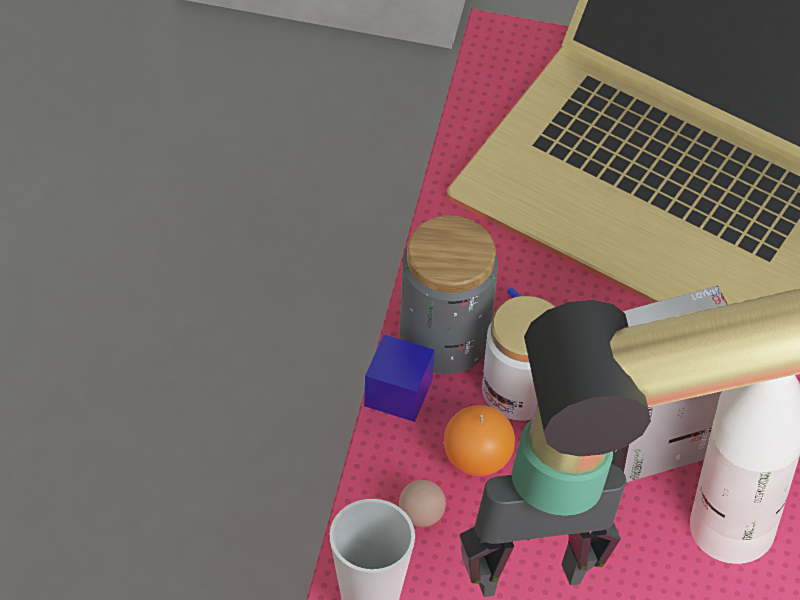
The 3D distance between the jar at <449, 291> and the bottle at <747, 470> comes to 0.31m.
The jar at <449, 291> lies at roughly 2.08m from the camera.
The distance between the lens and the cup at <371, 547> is 2.02m.
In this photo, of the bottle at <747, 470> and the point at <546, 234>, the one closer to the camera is the bottle at <747, 470>.
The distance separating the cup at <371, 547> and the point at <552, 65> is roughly 0.61m.
